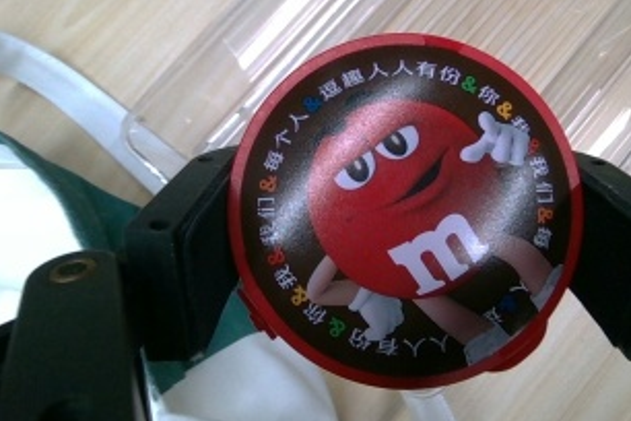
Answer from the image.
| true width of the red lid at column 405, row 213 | 6.6 centimetres |
